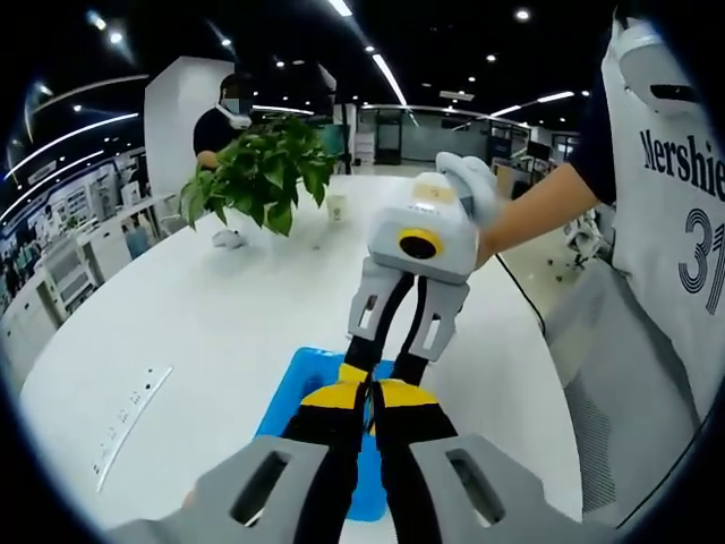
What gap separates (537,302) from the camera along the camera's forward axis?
160.0cm

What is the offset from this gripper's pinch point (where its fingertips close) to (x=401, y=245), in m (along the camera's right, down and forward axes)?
(0.018, -0.076, 0.031)

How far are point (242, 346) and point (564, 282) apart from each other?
266.5 centimetres

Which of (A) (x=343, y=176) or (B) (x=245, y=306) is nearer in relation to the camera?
(B) (x=245, y=306)

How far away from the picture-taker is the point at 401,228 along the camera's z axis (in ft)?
0.443

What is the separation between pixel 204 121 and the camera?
0.910 metres

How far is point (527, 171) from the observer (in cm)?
392.5

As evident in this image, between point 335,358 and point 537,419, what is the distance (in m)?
0.265

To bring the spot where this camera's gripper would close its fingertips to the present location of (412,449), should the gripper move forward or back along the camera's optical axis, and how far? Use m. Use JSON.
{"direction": "back", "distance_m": 0.064}

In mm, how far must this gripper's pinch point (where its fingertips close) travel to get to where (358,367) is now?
44

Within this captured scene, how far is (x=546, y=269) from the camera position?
2.040 metres

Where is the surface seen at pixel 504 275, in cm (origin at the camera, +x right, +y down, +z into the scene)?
(31.3, 0.7, 48.1)

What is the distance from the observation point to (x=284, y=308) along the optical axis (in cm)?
39.3

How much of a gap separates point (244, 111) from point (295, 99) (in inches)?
156.28

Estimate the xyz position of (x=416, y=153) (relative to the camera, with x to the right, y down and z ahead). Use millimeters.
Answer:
(1265, -3062, 5504)

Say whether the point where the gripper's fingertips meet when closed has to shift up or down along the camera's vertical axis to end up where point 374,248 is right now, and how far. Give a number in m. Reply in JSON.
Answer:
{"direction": "up", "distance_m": 0.076}

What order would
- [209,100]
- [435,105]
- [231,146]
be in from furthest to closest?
[435,105], [209,100], [231,146]

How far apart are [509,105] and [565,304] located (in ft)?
20.403

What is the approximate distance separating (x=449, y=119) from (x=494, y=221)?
6383 millimetres

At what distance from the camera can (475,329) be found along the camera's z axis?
347 mm

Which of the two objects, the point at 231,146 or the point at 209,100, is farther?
the point at 209,100

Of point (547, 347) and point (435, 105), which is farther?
point (435, 105)

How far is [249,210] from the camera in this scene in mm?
424

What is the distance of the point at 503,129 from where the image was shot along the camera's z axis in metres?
4.469

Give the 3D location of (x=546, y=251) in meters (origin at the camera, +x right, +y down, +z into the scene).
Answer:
(2.303, -0.282, 2.428)

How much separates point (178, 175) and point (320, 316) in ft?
10.594

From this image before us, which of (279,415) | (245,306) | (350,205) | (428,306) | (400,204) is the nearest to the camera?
(400,204)
